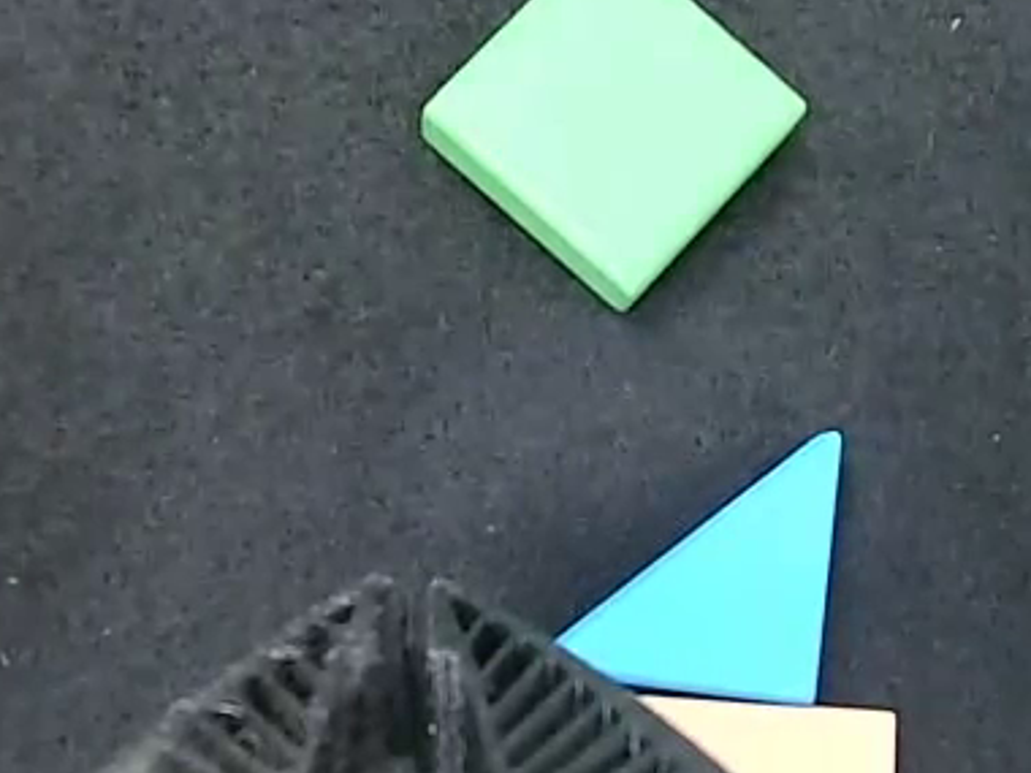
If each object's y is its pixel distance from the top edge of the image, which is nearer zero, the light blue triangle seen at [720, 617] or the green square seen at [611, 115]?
the green square
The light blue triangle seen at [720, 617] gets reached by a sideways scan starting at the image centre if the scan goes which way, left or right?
right
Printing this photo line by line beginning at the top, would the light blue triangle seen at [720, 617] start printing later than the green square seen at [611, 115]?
yes
